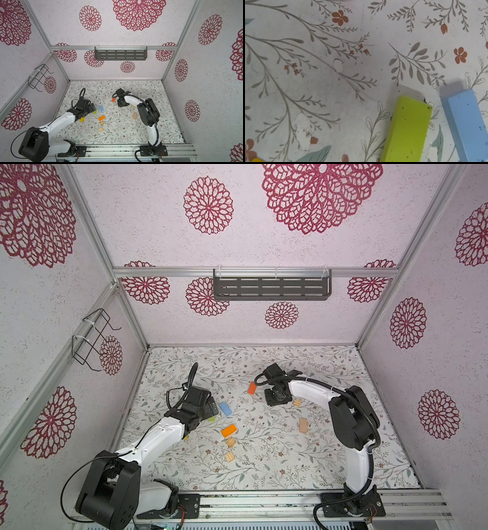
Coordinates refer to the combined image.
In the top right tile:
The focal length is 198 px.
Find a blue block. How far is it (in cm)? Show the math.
Pixel: (466, 127)
Edge pixels: (451, 134), (484, 124)
Size in the image = √((484 − 451)² + (134 − 124)²) = 34 px
Physical size ≈ 3.2 cm
Distance = focal length × physical size / size in the image = 198 × 3.2 / 34 = 18.6 cm
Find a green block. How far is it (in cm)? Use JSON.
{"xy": [405, 137], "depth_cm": 16.8}
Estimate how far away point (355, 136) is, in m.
0.173
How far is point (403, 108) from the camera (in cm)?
17.2
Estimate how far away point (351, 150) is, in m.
0.170
